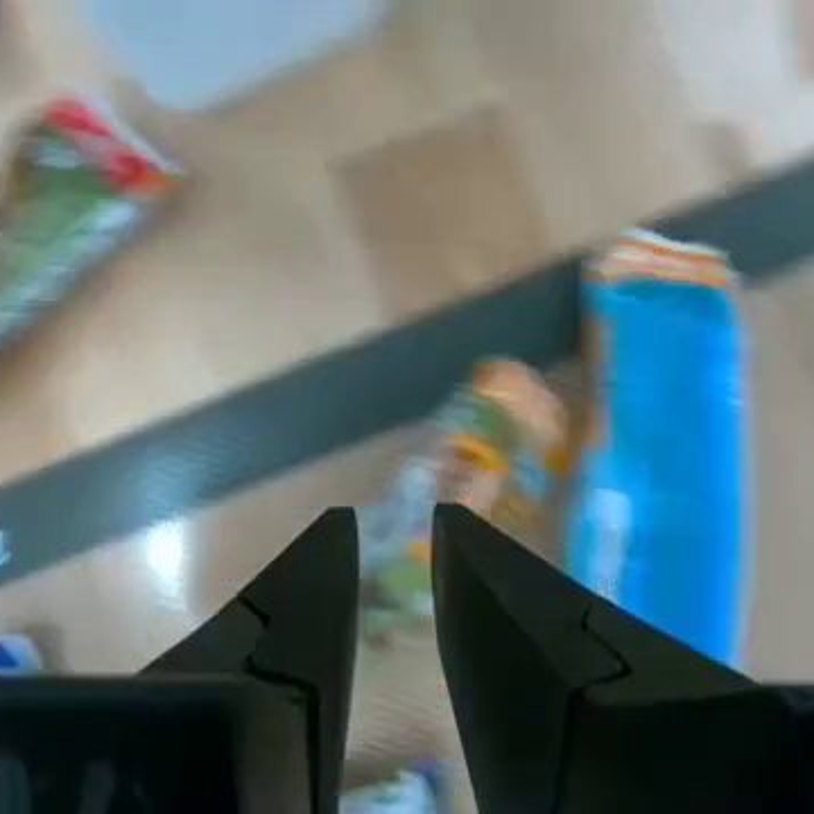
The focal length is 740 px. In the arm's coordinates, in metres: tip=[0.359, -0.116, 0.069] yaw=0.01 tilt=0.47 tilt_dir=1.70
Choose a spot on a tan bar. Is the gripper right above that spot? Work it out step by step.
Tan bar: at (487, 453)
Spot straight below the gripper: (393, 526)
Gap right in the picture ≈ 0.019 m
Gap up in the picture ≈ 0.016 m
Picture right, in the arm's axes = (cos(yaw), sin(yaw)) = (cos(0.01), sin(0.01)) = (1.000, 0.010)
Picture up, in the arm's axes = (-sin(yaw), cos(yaw)) = (-0.010, 1.000)
Move = gap right × picture right + gap up × picture up = 0.019 × (1.000, 0.010) + 0.016 × (-0.010, 1.000) = (0.019, 0.016) m
Goal = tip + move = (0.359, -0.116) + (0.019, 0.016) = (0.378, -0.100) m
Distance to move = √(0.019² + 0.016²) = 0.025 m
Lined up (within 0.02 m)? 0.025 ≥ 0.02, so no
